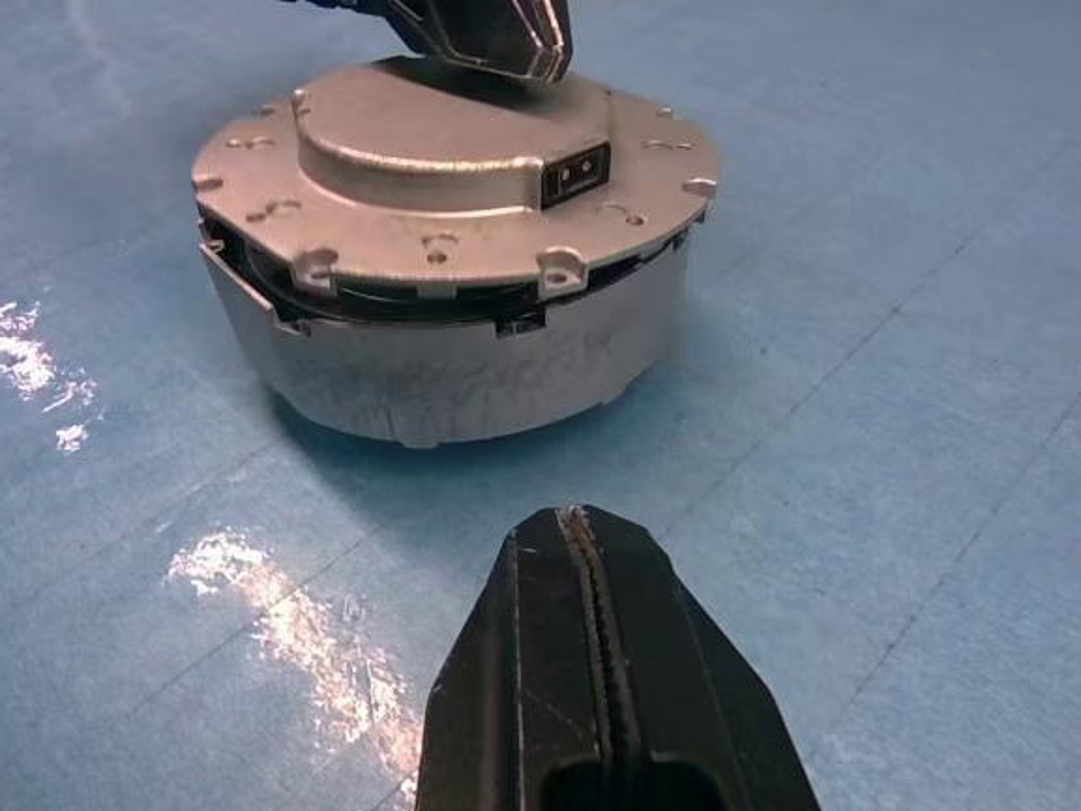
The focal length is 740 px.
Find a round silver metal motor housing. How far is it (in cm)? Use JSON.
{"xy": [456, 366], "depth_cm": 12.3}
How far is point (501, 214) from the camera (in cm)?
12.4
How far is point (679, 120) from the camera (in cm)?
14.7
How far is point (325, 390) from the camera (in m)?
0.131
